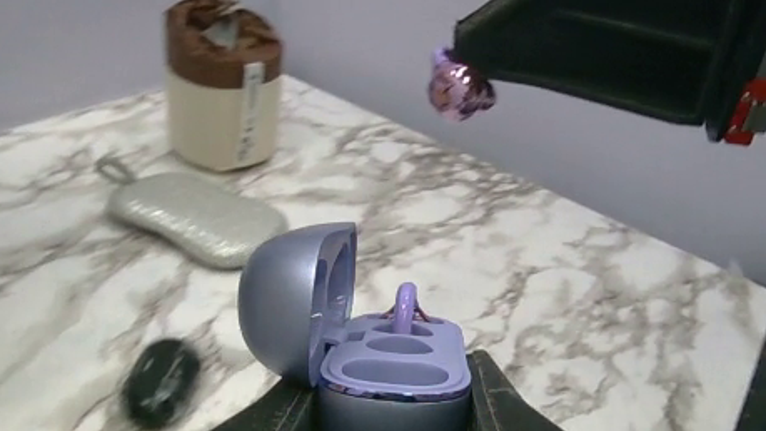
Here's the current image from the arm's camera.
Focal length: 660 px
For my lab report, what is the width of the shiny purple earbud at pixel (461, 92)? Round it.
-> 2 centimeters
Compare the depth of the charging case and the shiny purple earbud at pixel (461, 92). Which is farther?
[A] the charging case
[B] the shiny purple earbud
-> B
How far is the charging case at pixel (394, 390) from the shiny purple earbud at pixel (461, 92)?
[A] 8 centimeters
[B] 32 centimeters
[C] 12 centimeters
[D] 20 centimeters
-> C
